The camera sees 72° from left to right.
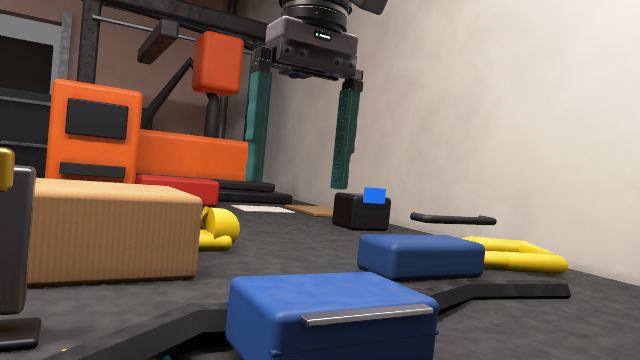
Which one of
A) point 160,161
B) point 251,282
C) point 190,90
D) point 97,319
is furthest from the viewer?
point 190,90

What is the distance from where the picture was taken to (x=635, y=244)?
1428 mm

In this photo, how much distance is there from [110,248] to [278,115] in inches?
125.45

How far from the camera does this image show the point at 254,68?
394 millimetres

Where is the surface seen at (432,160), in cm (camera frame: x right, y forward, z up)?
(56.9, 224.9, 9.9)

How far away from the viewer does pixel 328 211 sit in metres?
2.546

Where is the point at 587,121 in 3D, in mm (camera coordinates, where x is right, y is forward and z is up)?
(956, 1589, 209)

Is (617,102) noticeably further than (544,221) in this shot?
No

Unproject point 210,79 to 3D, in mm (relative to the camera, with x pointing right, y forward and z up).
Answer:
(-717, 2909, 658)

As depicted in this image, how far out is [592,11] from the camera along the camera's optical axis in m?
1.602

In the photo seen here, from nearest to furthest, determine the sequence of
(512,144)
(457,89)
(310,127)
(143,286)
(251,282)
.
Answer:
1. (251,282)
2. (143,286)
3. (512,144)
4. (457,89)
5. (310,127)

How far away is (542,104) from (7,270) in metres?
1.784

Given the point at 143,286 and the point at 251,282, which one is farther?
the point at 143,286

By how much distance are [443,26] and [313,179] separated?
1.478m

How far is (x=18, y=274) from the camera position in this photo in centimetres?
56.5

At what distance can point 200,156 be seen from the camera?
2.778m

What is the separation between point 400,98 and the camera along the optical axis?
8.213 feet

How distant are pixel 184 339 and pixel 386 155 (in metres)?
2.108

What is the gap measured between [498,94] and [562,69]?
28.8cm

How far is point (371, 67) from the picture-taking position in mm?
2770

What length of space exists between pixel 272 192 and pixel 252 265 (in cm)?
185.4

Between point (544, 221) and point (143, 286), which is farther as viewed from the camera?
point (544, 221)

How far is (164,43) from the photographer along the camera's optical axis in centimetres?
247.6
